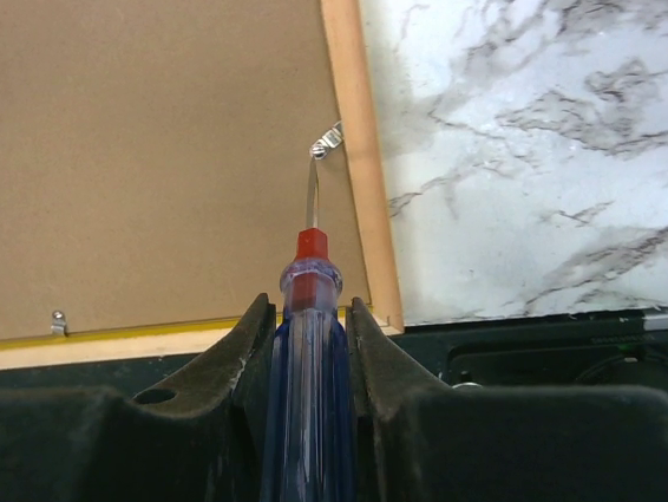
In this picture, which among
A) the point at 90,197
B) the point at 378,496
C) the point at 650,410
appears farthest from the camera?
the point at 90,197

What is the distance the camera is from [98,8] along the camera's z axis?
20.5 cm

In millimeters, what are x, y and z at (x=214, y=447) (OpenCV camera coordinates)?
(-17, 27, 65)

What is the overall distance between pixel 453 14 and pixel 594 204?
0.384 feet

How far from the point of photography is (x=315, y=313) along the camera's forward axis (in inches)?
5.20

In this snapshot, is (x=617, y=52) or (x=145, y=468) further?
(x=617, y=52)

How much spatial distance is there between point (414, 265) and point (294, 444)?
165 millimetres

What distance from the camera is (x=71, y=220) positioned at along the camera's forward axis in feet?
0.830

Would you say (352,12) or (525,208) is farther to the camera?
(525,208)

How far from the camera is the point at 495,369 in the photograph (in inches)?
10.82

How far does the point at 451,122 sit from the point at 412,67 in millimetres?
32

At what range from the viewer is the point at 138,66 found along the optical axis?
21.4 centimetres

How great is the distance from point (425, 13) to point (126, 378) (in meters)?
0.286

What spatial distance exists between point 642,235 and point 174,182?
0.244 m

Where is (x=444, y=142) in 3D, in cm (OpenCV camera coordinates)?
(5.4, -5.3, 22.5)

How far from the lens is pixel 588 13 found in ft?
0.640

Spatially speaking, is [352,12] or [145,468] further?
[352,12]

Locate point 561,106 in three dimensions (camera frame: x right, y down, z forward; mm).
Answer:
(106, -67, 213)

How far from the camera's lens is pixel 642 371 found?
24.5 centimetres

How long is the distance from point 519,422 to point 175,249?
24.5 centimetres

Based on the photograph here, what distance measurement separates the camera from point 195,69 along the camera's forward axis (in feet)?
0.697

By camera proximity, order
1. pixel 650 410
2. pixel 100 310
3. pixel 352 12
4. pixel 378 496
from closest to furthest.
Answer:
pixel 650 410
pixel 378 496
pixel 352 12
pixel 100 310

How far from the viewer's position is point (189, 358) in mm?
298
